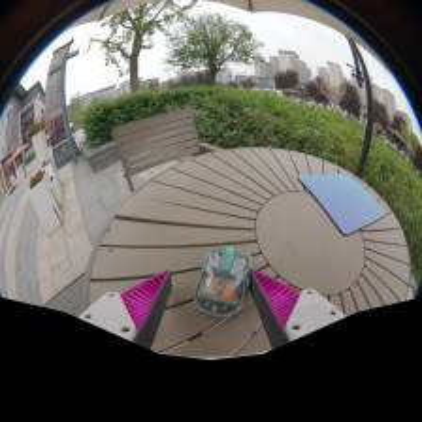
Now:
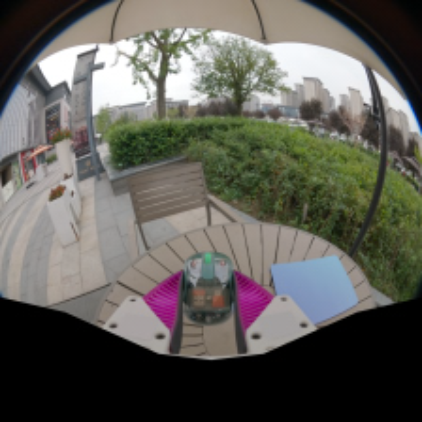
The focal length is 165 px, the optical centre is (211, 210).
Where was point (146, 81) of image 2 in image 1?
[118, 61]
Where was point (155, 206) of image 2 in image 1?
[144, 155]
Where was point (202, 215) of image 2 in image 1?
hidden
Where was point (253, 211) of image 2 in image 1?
hidden
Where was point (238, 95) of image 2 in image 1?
[212, 65]
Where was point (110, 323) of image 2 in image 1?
on the gripper
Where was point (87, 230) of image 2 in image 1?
[70, 212]
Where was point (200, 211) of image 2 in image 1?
hidden
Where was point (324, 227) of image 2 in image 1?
hidden
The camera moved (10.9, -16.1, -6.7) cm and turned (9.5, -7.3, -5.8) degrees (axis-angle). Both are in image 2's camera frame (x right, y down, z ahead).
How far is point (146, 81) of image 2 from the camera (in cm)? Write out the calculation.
Match in image 1: (118, 61)
Lens distortion: too large to triangulate
Depth by eye ≈ 366.0 cm
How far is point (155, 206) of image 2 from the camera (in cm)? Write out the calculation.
Match in image 1: (144, 155)
Lens distortion: too large to triangulate
Depth by eye ≈ 96.2 cm
